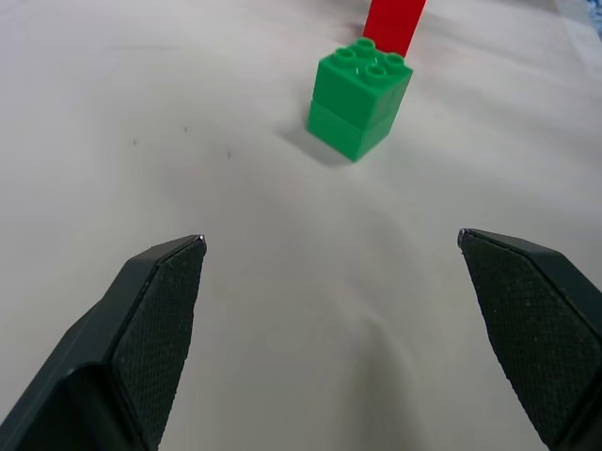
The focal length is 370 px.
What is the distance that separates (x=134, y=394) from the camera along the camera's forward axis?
60 mm

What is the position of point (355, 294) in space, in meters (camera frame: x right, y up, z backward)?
(0.019, -0.025, -0.133)

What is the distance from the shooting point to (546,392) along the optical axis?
0.07 meters

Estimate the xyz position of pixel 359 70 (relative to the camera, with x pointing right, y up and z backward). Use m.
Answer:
(0.025, 0.066, -0.157)

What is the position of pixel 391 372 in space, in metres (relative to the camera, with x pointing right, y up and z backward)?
(0.028, -0.047, -0.117)

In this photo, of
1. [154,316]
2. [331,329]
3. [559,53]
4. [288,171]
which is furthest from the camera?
[559,53]

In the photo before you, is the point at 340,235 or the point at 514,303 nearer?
the point at 514,303

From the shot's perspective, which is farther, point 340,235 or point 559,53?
point 559,53

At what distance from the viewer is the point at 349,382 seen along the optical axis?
0.373 ft

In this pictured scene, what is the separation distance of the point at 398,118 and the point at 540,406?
162mm

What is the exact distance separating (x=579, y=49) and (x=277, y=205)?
0.30m

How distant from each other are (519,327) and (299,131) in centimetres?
13.8

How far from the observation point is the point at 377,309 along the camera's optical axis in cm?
13.0

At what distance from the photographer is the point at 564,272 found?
69mm

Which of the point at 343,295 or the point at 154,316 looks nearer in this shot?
the point at 154,316

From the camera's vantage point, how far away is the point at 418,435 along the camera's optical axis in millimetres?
105

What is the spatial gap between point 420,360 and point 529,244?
2.24 inches

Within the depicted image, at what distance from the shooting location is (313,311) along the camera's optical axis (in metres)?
0.13

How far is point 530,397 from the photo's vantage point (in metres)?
0.07

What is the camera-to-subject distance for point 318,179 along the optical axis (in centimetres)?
16.7

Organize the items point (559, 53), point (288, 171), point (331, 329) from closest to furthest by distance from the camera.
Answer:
1. point (331, 329)
2. point (288, 171)
3. point (559, 53)

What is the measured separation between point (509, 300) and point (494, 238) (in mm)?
17

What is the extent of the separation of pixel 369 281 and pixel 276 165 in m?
0.07
